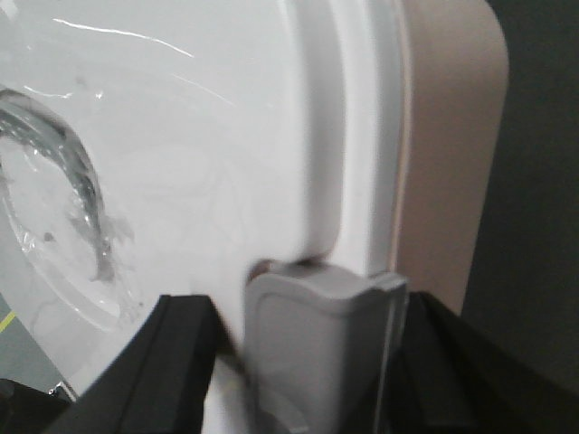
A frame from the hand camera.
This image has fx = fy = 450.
1. Depth estimate for the spot at pixel (92, 28), please. Give it in m.
Approx. 0.112 m
2. Distance from the spot at pixel (168, 101) to the spot at pixel (229, 315) in m?
Approx. 0.052 m
3. Of the two, the spot at pixel (420, 78) and the spot at pixel (168, 101), which is closest to the camera?
The spot at pixel (420, 78)
4. Is the spot at pixel (166, 82) less than 0.17 m out from the lens?
Yes
